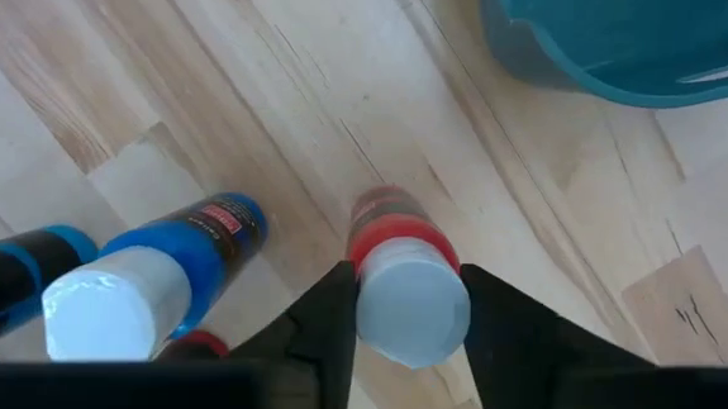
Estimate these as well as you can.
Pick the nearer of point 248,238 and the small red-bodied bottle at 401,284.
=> small red-bodied bottle at 401,284
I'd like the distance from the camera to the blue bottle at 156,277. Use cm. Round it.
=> 10
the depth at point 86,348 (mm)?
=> 92
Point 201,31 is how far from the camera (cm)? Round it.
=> 18
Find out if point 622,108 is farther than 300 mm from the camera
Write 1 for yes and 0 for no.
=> 0
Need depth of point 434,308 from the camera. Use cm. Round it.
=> 9
